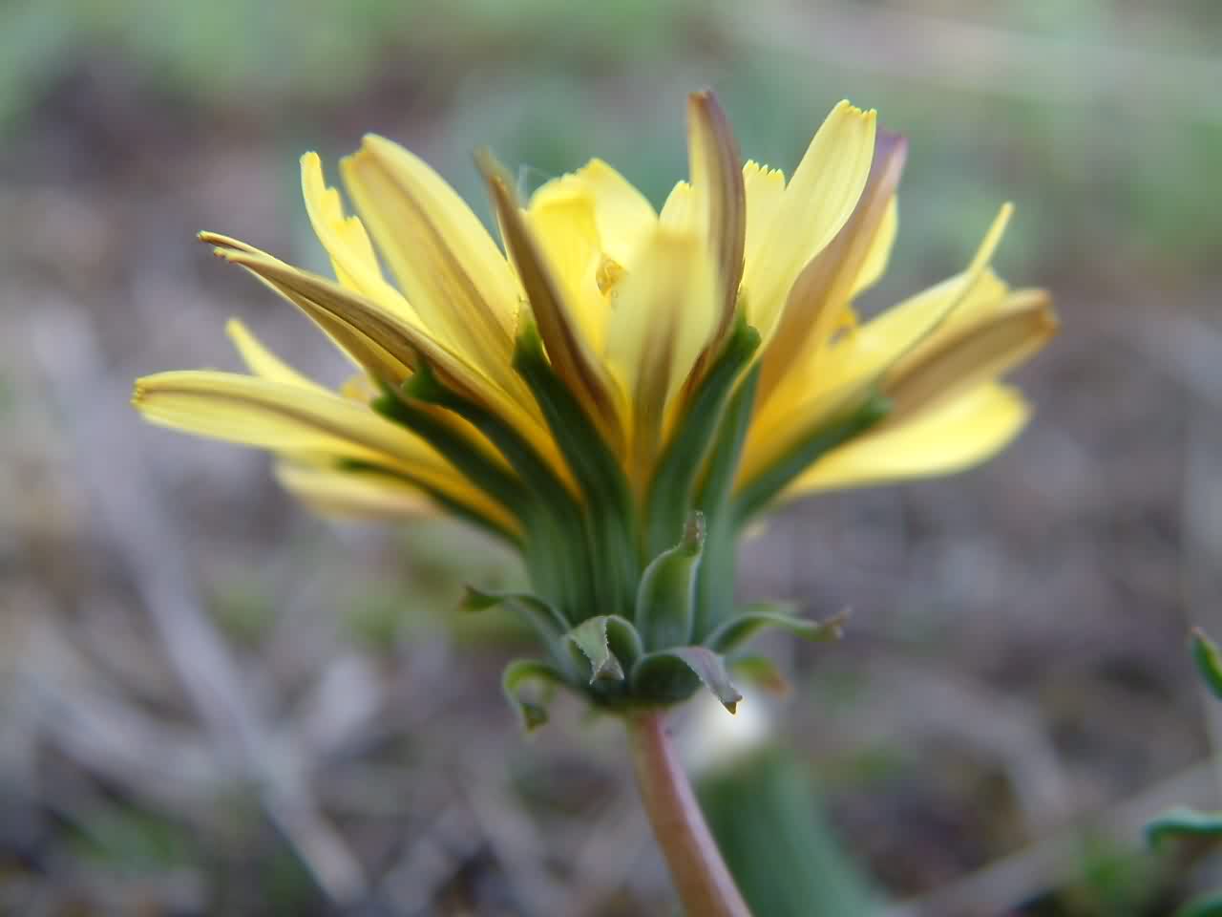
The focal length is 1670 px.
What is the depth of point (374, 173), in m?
0.057
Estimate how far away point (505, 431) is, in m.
0.064
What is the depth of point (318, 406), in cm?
6.2
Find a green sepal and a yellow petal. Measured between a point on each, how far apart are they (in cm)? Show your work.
Green sepal: at (587, 475), depth ≈ 6.4 cm
Yellow petal: at (276, 417), depth ≈ 6.3 cm
Gap across the image ≈ 1.2 cm
Depth gap = 6.4 - 6.3 = 0.1 cm
Distance = √(gap across the image² + depth gap²) = √(1.2² + 0.1²) = 1.2 cm
